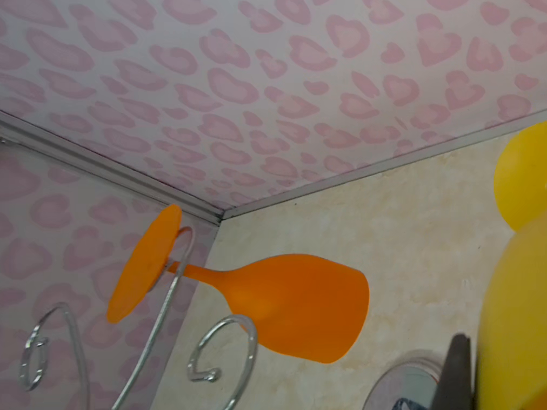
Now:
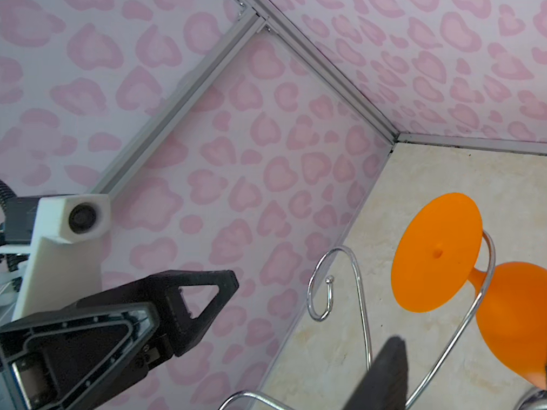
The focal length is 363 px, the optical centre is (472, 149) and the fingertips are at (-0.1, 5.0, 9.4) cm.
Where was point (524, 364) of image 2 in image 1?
[293, 343]
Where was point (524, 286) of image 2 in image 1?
[273, 271]
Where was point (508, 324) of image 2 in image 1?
[257, 309]
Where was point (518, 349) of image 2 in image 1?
[274, 328]
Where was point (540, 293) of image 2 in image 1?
[292, 273]
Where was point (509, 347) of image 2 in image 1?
[266, 329]
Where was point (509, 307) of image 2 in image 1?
[254, 293]
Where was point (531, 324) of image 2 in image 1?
[279, 302]
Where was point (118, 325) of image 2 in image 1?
out of view
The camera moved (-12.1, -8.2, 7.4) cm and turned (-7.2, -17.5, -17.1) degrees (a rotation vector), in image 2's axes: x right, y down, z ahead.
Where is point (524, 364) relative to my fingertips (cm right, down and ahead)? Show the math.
Same point in image 1: (293, 343)
Lens distortion: small
Corrected for the turn = (293, 343) rotated by (7.2, 17.5, 17.1) degrees = (386, 235)
Disparity in x = 386 - 524 = -138 px
Pixels from centre = 386 - 472 = -86 px
Depth = (focal length × move right - pixels from centre × move ahead) / disparity = (363 × (-12.1) - (-86) × 7.4) / (-138) = (-4392.3 - (-636.4)) / (-138) = -3755.9 / (-138) = 27.2 cm
Right of the camera ≈ 3.9 cm
Down from the camera ≈ 15.1 cm
Offset = (right, down, depth) - fingertips = (3.9, 15.1, 27.2) - (-0.1, 5.0, 9.4) = (4.0, 10.1, 17.8) cm
Between the fingers? no
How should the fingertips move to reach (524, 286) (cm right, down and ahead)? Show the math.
Same point in image 1: (273, 271)
Lens distortion: small
Corrected for the turn = (273, 271) rotated by (7.2, 17.5, 17.1) degrees = (385, 172)
Disparity in x = 385 - 524 = -139 px
Pixels from centre = 385 - 472 = -87 px
Depth = (focal length × move right - pixels from centre × move ahead) / disparity = (363 × (-12.1) - (-87) × 7.4) / (-139) = (-4392.3 - (-643.8)) / (-139) = -3748.5 / (-139) = 27.0 cm
Right of the camera ≈ 3.8 cm
Down from the camera ≈ 9.5 cm
Offset = (right, down, depth) - fingertips = (3.8, 9.5, 27.0) - (-0.1, 5.0, 9.4) = (3.9, 4.5, 17.6) cm
Between the fingers? no
